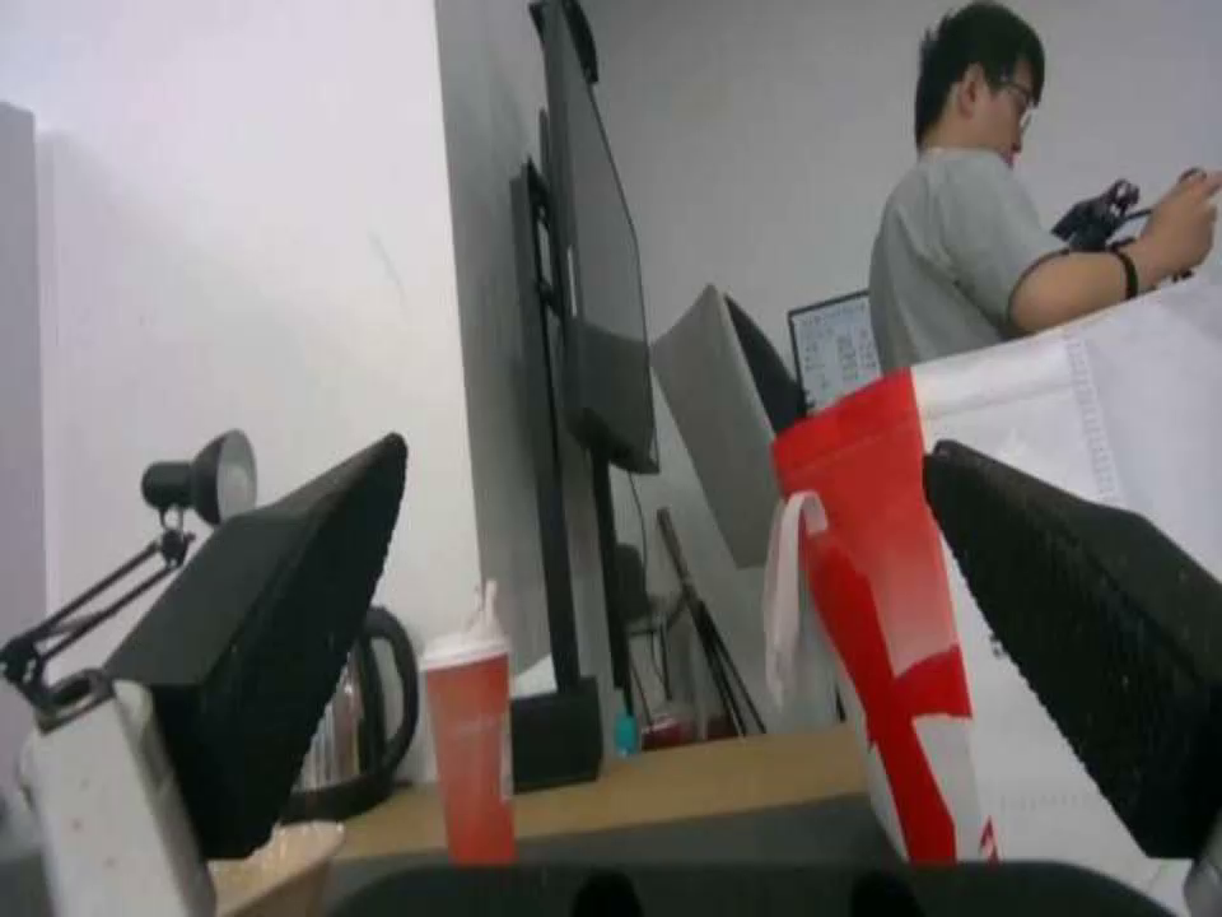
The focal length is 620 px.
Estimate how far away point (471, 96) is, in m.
1.218
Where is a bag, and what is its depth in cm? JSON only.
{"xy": [1101, 405], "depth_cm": 34.4}
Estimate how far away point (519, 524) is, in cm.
117.6
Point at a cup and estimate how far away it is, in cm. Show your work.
Location: (465, 666)
Edges: (436, 751), (511, 746)
Size in pixels = sqrt((511 - 436)^2 + (751 - 746)^2) = 75 px
Real size ≈ 6.8 cm
Distance from the camera = focal length * real size / size in pixels = 620 * 6.8 / 75 = 56.2 cm
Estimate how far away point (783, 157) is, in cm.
339.0
